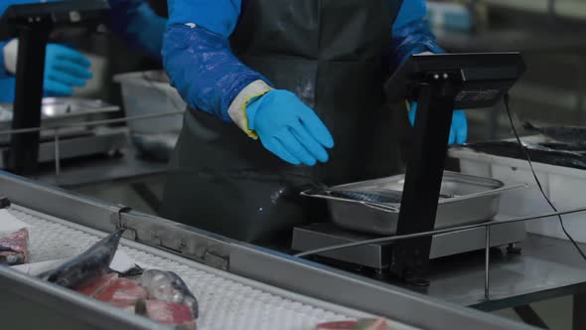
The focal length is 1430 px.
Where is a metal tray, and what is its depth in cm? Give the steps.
Position in the image: (385, 215)
Opposite edges: (302, 193), (524, 185)
Span in the image = √((524 − 302)² + (193 − 185)²) = 222 px
Real span ≈ 41.6 cm
Distance = focal length × real span ÷ span in the image = 1430 × 41.6 ÷ 222 = 268.0 cm
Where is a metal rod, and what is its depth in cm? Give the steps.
Position in the image: (488, 264)
Opposite edges: (487, 300), (488, 226)
Span in the image = √((488 − 487)² + (300 − 226)²) = 74 px
Real span ≈ 13.1 cm
Distance = focal length × real span ÷ span in the image = 1430 × 13.1 ÷ 74 = 253.1 cm
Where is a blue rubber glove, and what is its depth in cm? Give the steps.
Position in the image: (289, 128)
Opposite edges: (253, 100), (328, 157)
Span in the image = √((328 − 253)² + (157 − 100)²) = 94 px
Real span ≈ 17.3 cm
Distance = focal length × real span ÷ span in the image = 1430 × 17.3 ÷ 94 = 263.2 cm
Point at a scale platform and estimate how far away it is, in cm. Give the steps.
Position in the image: (385, 249)
Opposite edges: (292, 246), (524, 238)
Span in the image = √((524 − 292)² + (246 − 238)²) = 232 px
Real span ≈ 43.2 cm
Distance = focal length × real span ÷ span in the image = 1430 × 43.2 ÷ 232 = 266.3 cm
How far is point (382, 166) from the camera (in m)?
3.125
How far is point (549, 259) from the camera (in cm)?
273.9
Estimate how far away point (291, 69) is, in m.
2.952
